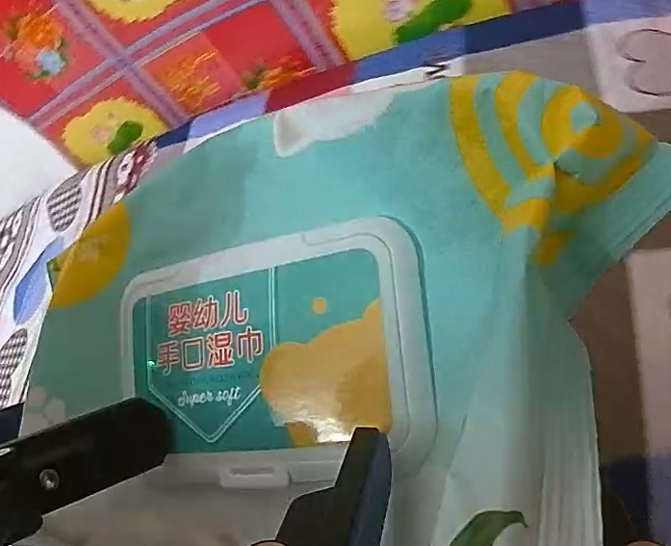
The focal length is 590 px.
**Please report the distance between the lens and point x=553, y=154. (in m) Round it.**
I'd say 0.11 m.

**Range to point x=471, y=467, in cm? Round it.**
9 cm or so.

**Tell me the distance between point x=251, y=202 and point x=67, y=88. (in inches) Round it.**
The distance is about 15 in.

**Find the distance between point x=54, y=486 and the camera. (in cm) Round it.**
About 13 cm from the camera.

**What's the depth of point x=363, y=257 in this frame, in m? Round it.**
0.14 m, roughly.

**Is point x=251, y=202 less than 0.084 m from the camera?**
nope

